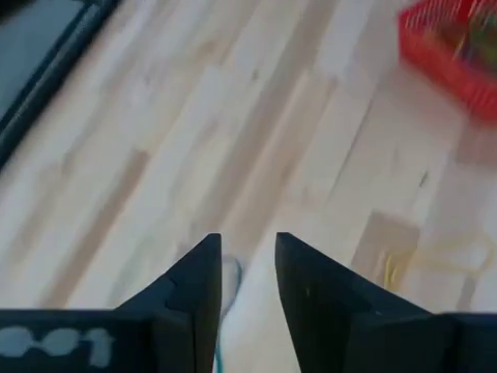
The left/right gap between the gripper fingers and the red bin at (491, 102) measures 9.6 inches right.
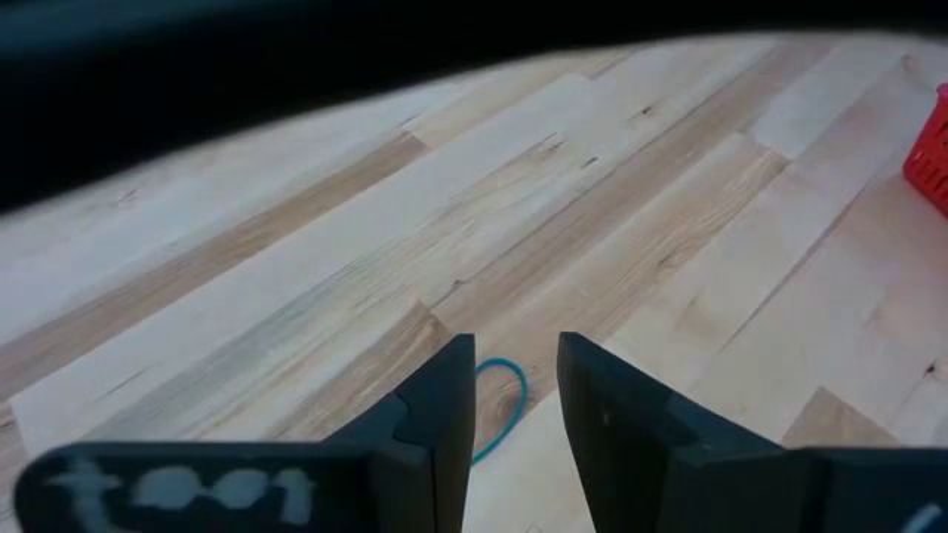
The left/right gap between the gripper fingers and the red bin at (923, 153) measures 10.8 inches right.
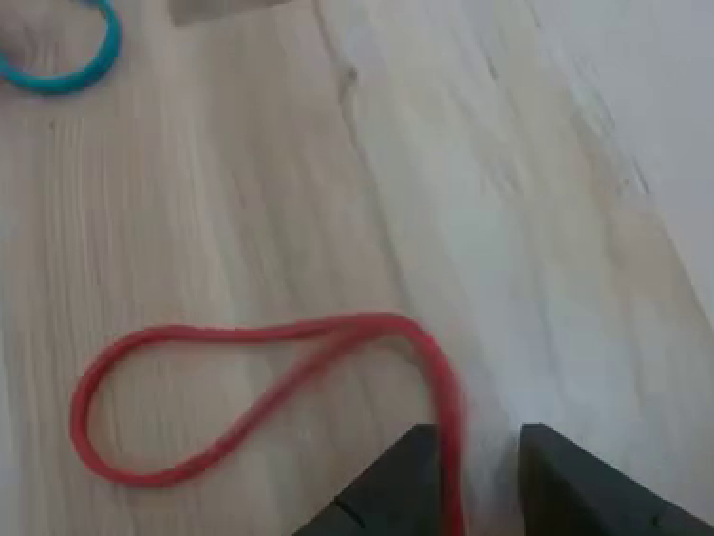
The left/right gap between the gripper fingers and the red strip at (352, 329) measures 0.9 inches left.
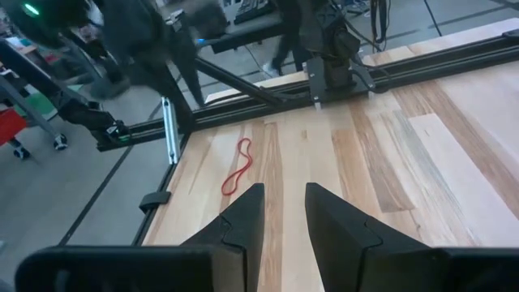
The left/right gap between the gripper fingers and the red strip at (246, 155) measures 1.5 inches left.
